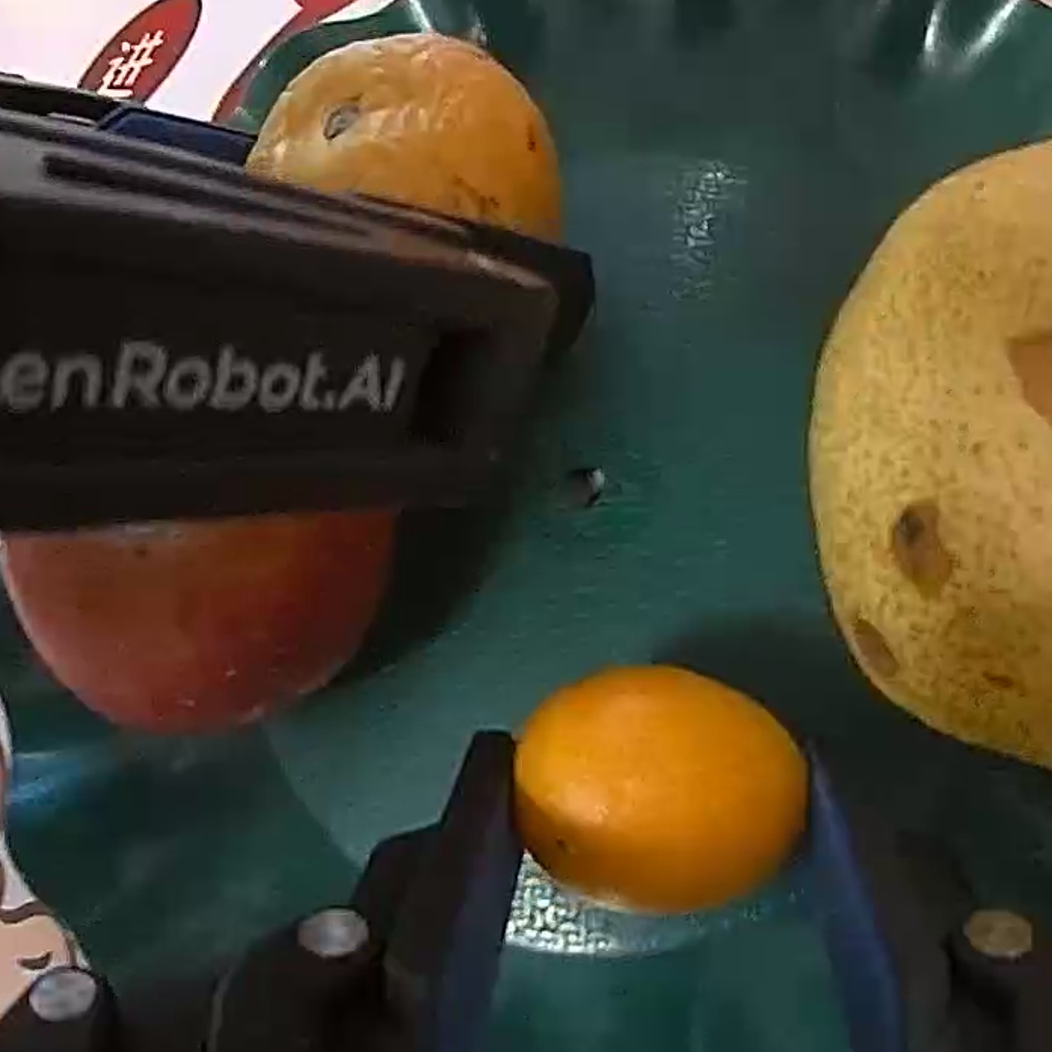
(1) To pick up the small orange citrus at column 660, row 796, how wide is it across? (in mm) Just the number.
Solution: 35
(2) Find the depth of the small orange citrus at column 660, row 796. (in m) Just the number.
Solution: 0.103
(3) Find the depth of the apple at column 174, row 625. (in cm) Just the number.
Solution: 10.6
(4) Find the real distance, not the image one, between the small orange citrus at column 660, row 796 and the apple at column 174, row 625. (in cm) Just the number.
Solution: 6.5
